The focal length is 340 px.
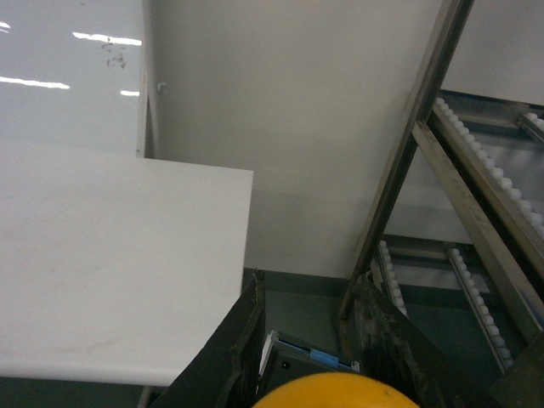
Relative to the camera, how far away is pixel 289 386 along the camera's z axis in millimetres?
65

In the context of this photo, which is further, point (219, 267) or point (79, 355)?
point (219, 267)

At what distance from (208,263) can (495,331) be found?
3.171 feet

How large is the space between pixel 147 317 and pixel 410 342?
16.08 inches

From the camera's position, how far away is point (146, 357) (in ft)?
1.243

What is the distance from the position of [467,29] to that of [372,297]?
105.2 centimetres

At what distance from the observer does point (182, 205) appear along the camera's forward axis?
62.4 centimetres

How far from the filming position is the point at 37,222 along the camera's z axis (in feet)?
1.752

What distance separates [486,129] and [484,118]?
35mm

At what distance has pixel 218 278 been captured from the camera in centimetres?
49.1

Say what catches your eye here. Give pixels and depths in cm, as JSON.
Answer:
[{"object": "yellow button", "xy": [327, 392], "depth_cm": 6.0}]

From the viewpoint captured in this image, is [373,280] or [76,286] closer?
[76,286]

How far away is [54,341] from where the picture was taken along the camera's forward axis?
381 millimetres

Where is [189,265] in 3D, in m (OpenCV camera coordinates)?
(-0.130, 0.076, 0.504)

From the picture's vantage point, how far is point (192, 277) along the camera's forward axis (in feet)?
1.591

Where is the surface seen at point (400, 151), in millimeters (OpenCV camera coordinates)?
(326, -165, 909)

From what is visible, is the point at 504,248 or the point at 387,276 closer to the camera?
the point at 504,248

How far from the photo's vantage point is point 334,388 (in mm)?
60
